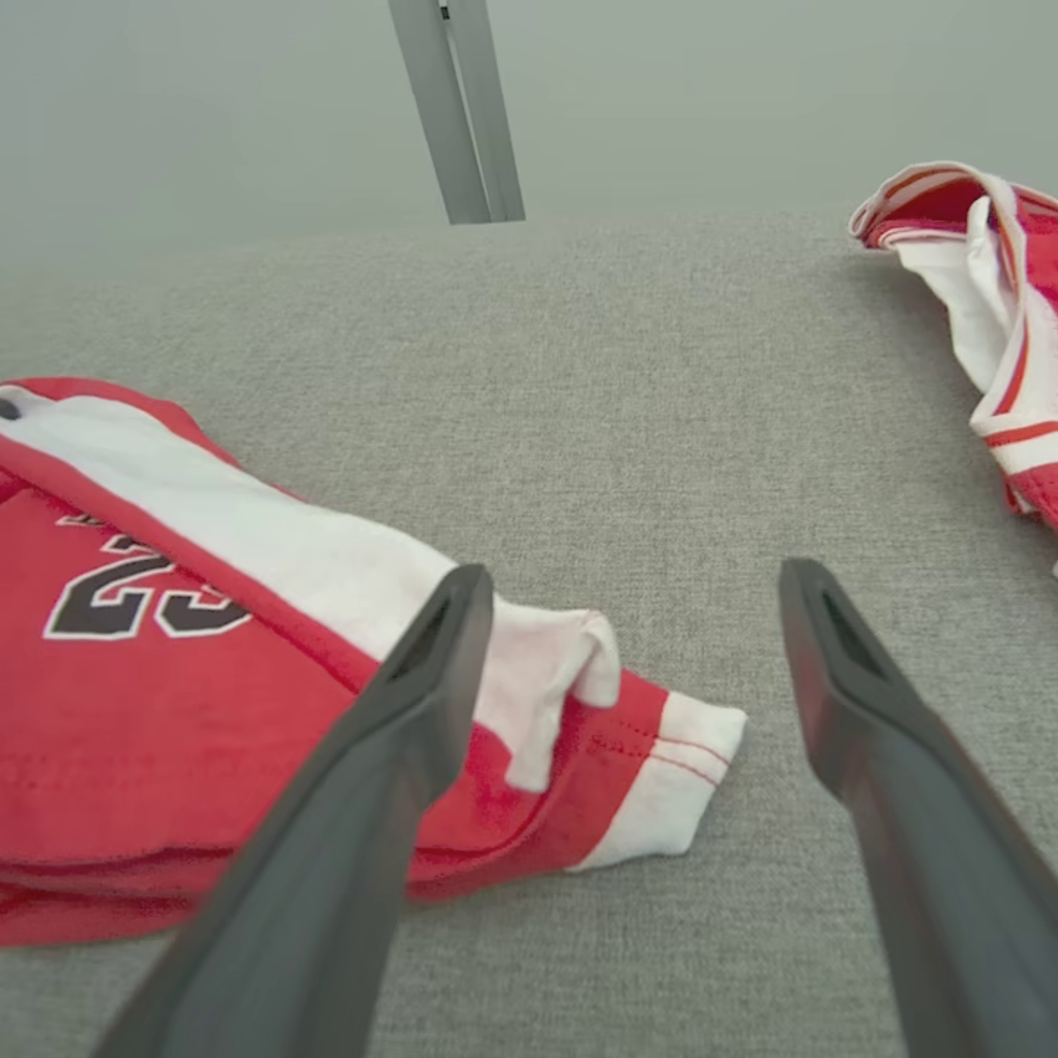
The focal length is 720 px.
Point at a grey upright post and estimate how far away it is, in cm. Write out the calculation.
Position in the image: (454, 102)
Endpoints: (418, 117), (504, 102)
Span in pixels = √((504 − 418)² + (117 − 102)²) = 87 px
Physical span ≈ 7.8 cm
Depth = focal length × physical span ÷ span in pixels = 720 × 7.8 ÷ 87 = 64.6 cm
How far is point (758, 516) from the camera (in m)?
0.204
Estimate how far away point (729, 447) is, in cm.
22.4
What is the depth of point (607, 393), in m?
0.248
